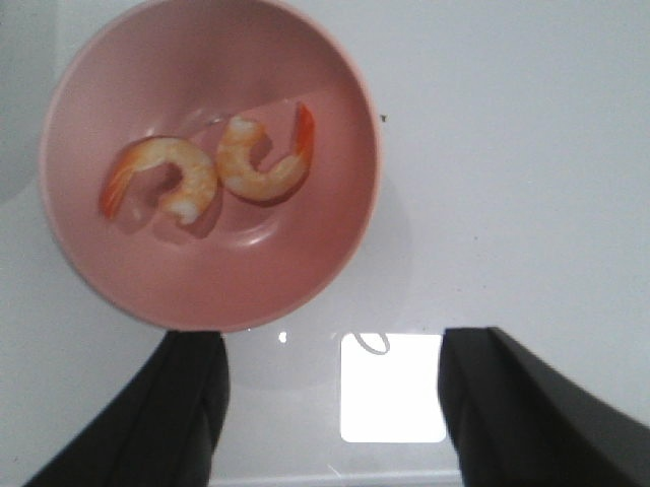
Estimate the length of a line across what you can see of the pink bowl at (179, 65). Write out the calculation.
Real size ≈ 13.5 cm
Edges: (41, 165), (378, 165)
Apparent size = 378 - 41 = 337 px
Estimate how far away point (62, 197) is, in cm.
20.3
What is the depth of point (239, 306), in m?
0.212
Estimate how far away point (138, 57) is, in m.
0.223
